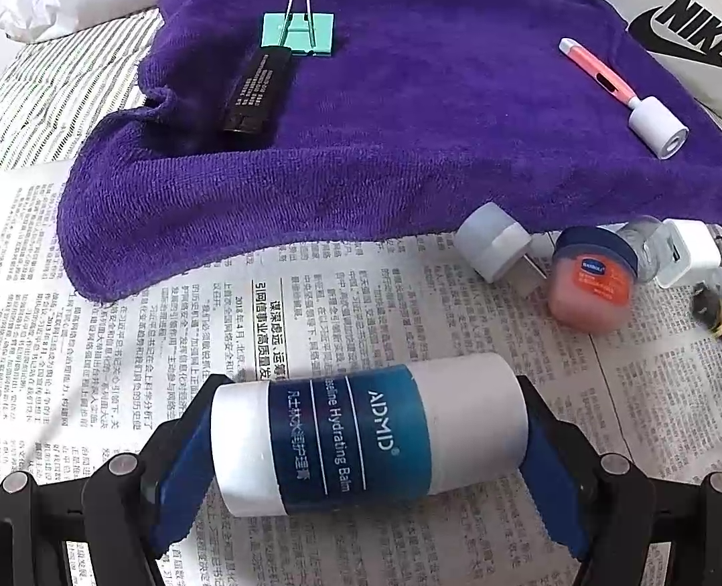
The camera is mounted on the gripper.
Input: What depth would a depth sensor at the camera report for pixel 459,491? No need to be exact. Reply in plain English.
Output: About 110 mm.
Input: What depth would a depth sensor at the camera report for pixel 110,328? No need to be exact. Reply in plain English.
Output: About 127 mm.
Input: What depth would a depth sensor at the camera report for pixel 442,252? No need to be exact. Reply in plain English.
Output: About 155 mm.
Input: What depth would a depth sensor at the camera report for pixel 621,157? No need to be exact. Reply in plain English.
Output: About 140 mm.
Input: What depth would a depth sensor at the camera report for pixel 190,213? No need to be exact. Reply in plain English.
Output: About 125 mm.
